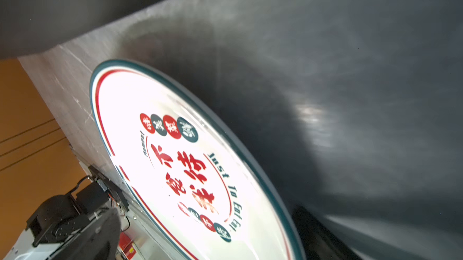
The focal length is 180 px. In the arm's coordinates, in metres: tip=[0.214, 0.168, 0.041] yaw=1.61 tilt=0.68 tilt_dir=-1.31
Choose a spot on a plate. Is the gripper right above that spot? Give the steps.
Plate: pixel (192, 167)
Spot straight below the gripper: (229, 182)
Gap right in the image ~ -0.034 m
Gap up in the image ~ -0.013 m (measured parallel to the ground, though from here the point appears above the landing spot)
Image right, in the arm's axes = (cos(yaw), sin(yaw)) = (cos(1.61), sin(1.61)) = (-0.039, 0.999)
Image up, in the arm's axes = (-sin(yaw), cos(yaw)) = (-0.999, -0.039)
Move = gap right * image right + gap up * image up = -0.034 * (-0.039, 0.999) + (-0.013) * (-0.999, -0.039) = (0.014, -0.033) m
Target = tip + move = (0.214, 0.168) + (0.014, -0.033) = (0.228, 0.135) m
Length of the move = sqrt(0.014**2 + (-0.033)**2) = 0.036 m
Lined up (within 0.02 m)? 0.036 >= 0.02, so no
